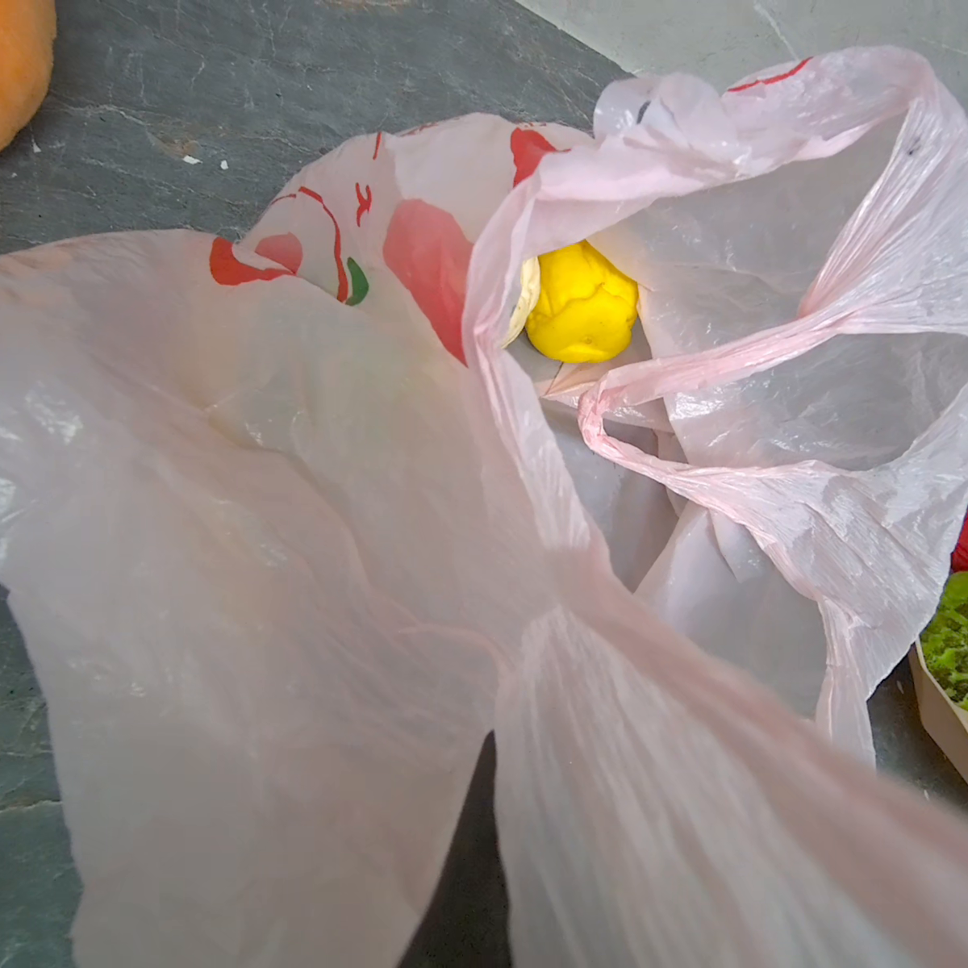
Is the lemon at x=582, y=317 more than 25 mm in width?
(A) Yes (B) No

A

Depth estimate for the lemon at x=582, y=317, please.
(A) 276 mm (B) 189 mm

A

